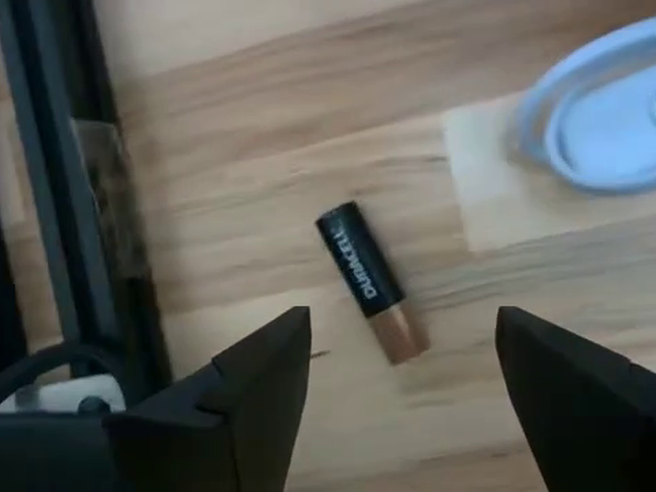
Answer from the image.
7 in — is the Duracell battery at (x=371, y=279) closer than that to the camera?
Yes.
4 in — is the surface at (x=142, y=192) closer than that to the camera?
No.
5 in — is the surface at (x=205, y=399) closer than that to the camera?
Yes.
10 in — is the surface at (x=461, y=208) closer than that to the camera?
Yes.
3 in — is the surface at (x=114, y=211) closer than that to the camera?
No.
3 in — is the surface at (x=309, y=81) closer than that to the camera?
No.
